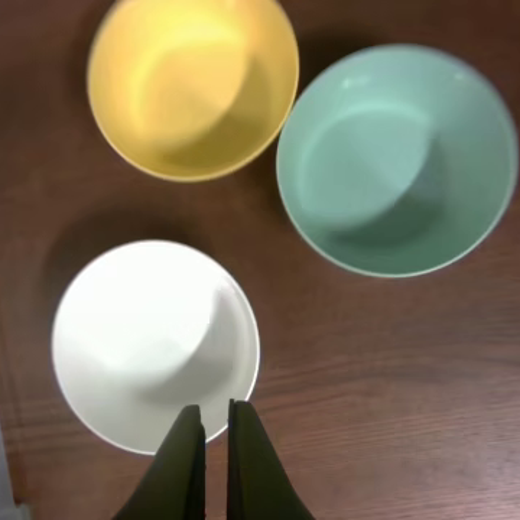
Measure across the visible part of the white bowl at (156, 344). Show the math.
Actual span: about 12.2 cm
Edges: (54, 368), (254, 322)
Span in the image = sqrt((254 - 54)^2 + (368 - 322)^2) = 205 px
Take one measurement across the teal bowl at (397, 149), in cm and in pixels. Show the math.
Actual span: about 12.1 cm
Edges: (315, 79), (479, 243)
Span in the image = sqrt((479 - 315)^2 + (243 - 79)^2) = 232 px
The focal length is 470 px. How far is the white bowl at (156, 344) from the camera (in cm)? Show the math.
Distance from the camera = focal length * actual span / span in the image = 470 * 12.2 / 205 = 28.0 cm
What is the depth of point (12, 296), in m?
0.327
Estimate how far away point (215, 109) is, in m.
0.304
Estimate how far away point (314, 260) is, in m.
0.295
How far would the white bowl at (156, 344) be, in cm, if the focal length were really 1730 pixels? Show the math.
Distance from the camera = focal length * actual span / span in the image = 1730 * 12.2 / 205 = 103.0 cm
